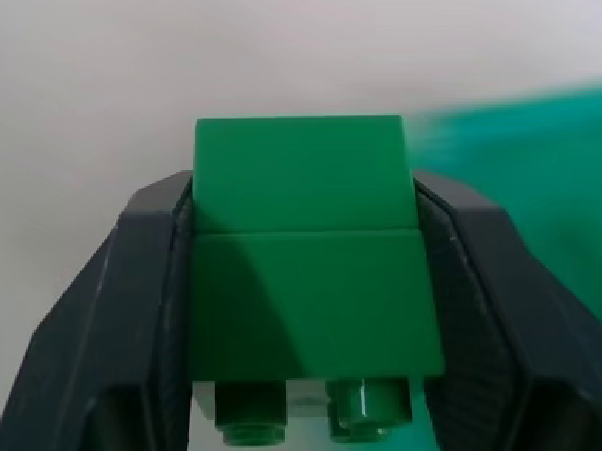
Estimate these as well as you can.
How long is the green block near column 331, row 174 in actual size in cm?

3.0

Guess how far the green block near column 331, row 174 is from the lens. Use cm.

8.5

